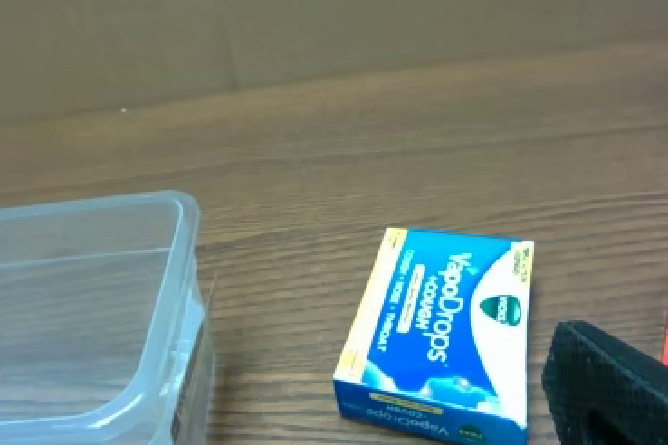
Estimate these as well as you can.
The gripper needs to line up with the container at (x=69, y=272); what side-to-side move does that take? 0.106 m to the left
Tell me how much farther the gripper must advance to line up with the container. 0.191 m
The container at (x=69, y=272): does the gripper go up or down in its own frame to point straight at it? down
